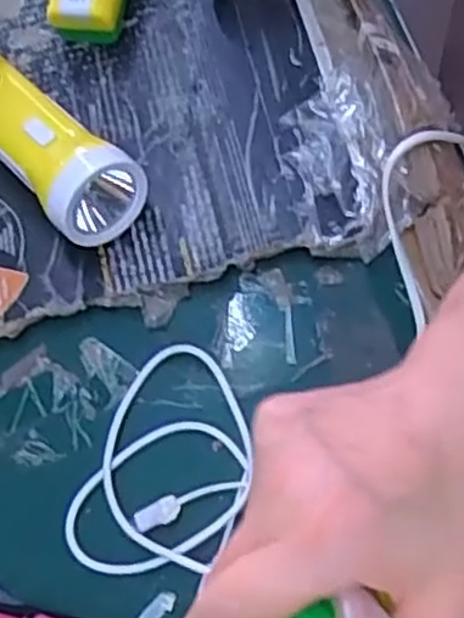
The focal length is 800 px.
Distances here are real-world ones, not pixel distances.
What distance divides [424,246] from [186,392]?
0.484 ft

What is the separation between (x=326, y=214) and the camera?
0.439m

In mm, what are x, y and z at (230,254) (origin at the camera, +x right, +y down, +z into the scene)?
(0, -30, 443)

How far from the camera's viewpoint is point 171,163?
1.534 ft

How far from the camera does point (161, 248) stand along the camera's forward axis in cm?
45.0

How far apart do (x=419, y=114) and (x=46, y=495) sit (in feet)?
0.907

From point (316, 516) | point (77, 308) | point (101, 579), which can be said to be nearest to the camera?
point (316, 516)

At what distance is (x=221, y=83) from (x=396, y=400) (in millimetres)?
274

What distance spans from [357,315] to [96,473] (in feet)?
0.520

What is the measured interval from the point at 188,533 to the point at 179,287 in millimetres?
132

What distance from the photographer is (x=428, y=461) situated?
249 mm

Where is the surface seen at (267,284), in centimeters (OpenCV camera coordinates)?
(2.0, -1.4, 44.1)

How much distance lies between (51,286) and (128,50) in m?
0.164

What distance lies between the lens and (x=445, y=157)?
420 millimetres

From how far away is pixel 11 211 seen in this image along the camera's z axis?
0.476 m

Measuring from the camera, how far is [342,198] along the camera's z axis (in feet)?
1.441

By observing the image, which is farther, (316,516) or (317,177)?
(317,177)

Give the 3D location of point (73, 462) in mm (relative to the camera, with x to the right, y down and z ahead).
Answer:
(-82, 80, 423)

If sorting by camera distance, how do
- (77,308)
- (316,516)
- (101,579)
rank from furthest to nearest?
(77,308) > (101,579) > (316,516)

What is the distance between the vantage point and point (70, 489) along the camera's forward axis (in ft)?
1.369

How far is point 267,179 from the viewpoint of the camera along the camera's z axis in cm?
45.3

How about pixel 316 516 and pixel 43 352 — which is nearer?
pixel 316 516

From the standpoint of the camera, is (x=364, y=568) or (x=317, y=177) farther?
(x=317, y=177)
